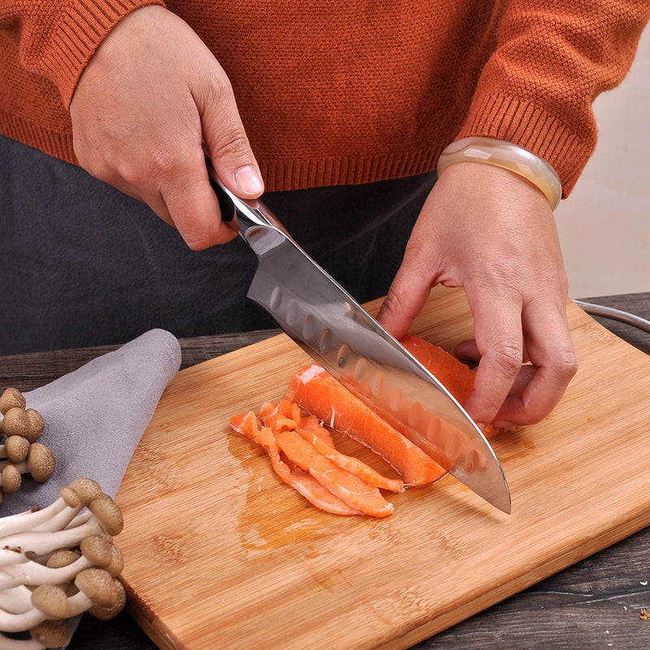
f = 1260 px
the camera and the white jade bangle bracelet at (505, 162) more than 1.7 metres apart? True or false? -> false
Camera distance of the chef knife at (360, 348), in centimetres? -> 70.5
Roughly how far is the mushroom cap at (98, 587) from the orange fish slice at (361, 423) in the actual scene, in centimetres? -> 20.8
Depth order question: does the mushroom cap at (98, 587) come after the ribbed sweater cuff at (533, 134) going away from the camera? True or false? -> false
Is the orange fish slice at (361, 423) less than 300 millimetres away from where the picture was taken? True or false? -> false
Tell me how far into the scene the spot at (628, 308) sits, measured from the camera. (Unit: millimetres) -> 890
